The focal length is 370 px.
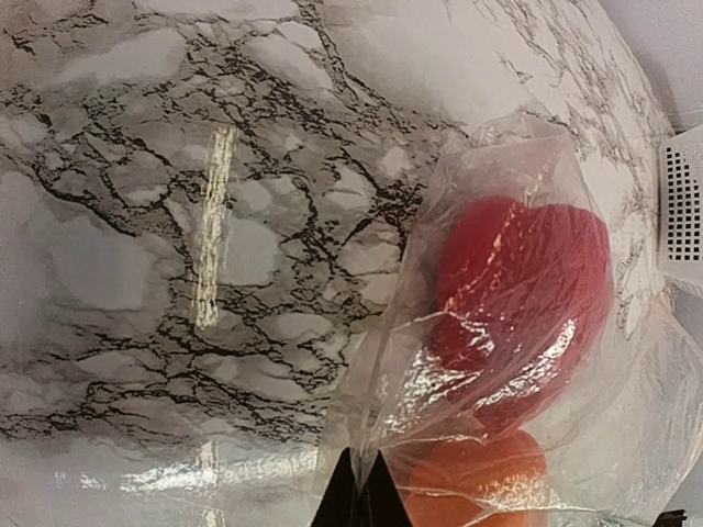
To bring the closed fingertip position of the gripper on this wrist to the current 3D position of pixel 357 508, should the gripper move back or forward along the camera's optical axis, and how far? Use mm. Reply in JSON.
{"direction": "back", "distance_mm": 24}

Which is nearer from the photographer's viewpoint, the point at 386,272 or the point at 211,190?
the point at 211,190

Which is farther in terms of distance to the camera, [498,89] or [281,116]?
[498,89]

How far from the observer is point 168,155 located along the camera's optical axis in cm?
9.6

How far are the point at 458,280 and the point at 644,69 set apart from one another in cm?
56.4

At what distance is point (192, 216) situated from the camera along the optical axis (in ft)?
0.336

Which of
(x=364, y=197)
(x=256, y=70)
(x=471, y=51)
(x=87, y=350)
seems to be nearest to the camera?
(x=87, y=350)

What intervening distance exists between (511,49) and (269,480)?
0.254 metres

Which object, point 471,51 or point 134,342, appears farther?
point 471,51

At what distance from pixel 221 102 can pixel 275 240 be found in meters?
0.048

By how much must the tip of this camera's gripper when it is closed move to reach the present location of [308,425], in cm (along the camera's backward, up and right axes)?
(-3.5, -0.4, -2.0)

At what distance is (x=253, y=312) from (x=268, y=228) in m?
0.027

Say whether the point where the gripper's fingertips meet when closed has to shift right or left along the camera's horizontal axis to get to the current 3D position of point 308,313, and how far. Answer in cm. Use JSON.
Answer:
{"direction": "left", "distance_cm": 1.8}

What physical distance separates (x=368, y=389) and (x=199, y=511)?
0.266ft

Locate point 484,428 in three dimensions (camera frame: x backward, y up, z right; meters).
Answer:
(-0.144, -0.068, 0.055)

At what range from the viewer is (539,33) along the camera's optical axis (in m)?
0.205

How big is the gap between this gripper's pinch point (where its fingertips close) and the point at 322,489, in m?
0.055

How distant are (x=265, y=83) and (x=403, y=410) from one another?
0.426 feet

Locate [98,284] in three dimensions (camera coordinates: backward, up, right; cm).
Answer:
(-8.8, -0.4, -7.4)

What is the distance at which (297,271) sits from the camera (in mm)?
122

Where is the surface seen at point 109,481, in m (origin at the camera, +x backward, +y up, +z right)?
(-0.088, -0.069, -0.081)

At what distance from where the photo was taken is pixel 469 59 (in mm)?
164

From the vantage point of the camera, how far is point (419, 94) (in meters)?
0.146

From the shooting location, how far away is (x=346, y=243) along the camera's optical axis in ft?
0.433

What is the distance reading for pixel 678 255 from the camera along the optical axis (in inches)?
14.14

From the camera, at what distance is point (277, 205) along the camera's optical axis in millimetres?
117

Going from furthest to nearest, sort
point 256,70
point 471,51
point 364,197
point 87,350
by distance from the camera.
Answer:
point 471,51 → point 364,197 → point 256,70 → point 87,350
